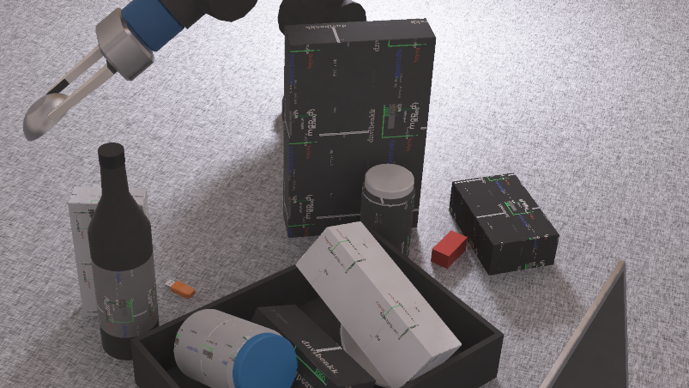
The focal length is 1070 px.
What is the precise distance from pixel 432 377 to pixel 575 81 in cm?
90.6

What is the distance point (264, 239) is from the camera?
158.3 cm

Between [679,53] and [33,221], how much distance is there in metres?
1.276

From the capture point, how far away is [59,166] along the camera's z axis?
171.1 cm

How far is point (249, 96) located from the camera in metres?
1.910

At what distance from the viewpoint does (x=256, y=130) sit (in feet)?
5.979

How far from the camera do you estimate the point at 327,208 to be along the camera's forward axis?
61.67 inches

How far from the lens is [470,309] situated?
1.365 meters

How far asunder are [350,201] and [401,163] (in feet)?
0.313

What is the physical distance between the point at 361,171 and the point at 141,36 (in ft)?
1.231

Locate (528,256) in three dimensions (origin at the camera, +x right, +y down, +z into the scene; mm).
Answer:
(264, 89, 1535)

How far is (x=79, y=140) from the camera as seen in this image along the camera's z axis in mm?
1776

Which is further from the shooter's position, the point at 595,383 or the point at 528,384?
the point at 528,384

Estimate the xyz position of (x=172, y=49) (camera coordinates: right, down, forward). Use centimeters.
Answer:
(-33.1, -27.7, 204.0)

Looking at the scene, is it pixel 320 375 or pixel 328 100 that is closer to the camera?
pixel 320 375

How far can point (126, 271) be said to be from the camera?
50.58 inches

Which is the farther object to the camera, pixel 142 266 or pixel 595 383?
pixel 142 266
